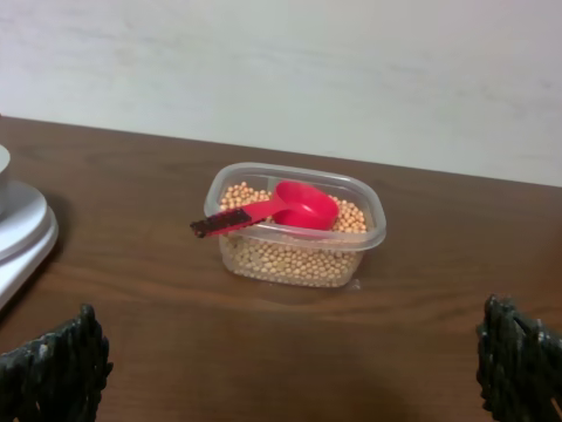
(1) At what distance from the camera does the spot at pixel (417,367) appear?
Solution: 290 millimetres
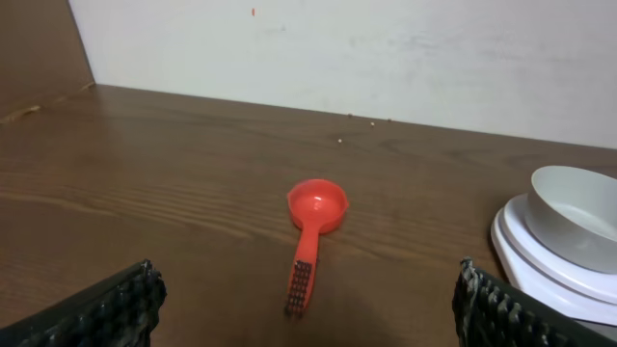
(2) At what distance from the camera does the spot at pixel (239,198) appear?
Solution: 383 millimetres
